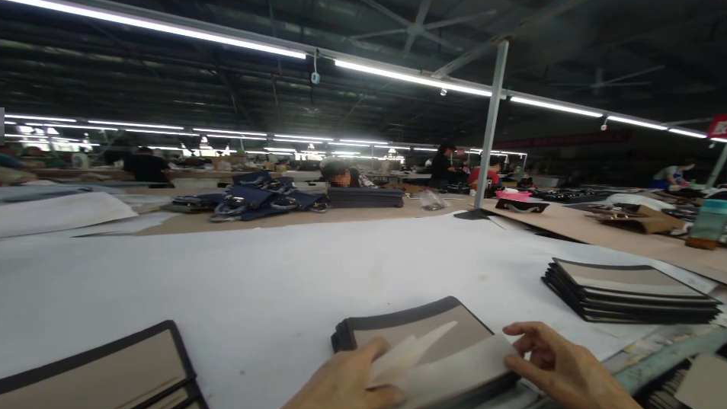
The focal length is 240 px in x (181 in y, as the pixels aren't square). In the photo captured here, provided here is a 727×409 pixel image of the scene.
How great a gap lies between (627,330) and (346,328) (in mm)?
445

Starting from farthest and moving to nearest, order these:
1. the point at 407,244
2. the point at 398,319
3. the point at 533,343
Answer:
the point at 407,244 > the point at 398,319 > the point at 533,343

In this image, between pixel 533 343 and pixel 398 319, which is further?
pixel 398 319

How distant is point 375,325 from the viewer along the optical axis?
0.337m

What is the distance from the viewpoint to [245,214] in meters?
1.125

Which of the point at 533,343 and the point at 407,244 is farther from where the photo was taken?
the point at 407,244

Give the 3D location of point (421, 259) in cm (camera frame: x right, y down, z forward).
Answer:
(15.9, 19.8, 62.0)

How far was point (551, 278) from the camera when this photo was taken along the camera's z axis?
463 millimetres

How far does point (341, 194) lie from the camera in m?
1.499

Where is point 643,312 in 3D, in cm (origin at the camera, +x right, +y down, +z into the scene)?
(45.5, 23.4, 31.4)

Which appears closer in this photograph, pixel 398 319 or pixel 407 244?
pixel 398 319

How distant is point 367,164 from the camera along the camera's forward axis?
242.62 inches

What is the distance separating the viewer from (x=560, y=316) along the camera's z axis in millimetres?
361

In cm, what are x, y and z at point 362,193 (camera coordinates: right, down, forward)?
(0.5, -8.7, 149.3)

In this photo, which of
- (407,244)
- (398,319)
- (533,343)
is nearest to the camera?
(533,343)

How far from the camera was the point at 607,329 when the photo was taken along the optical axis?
319 millimetres

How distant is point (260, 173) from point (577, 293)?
1.499 metres

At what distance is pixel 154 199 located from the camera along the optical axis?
133.3 centimetres

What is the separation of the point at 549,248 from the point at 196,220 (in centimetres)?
131.3

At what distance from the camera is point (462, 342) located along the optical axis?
0.282 meters

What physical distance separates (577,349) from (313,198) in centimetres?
129.2

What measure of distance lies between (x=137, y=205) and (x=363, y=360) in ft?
4.429

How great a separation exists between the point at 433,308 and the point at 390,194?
46.11 inches
